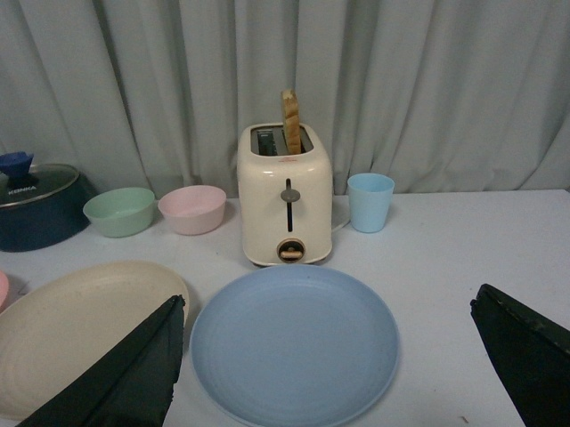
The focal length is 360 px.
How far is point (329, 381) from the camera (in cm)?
36.0
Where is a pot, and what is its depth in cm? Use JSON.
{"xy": [42, 200], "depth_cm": 55.2}
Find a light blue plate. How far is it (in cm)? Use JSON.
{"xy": [294, 344], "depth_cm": 40.1}
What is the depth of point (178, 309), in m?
0.10
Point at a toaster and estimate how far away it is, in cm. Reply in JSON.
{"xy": [283, 187], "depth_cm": 45.5}
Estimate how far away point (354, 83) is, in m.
0.60
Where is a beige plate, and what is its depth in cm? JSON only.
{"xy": [58, 329], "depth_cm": 42.6}
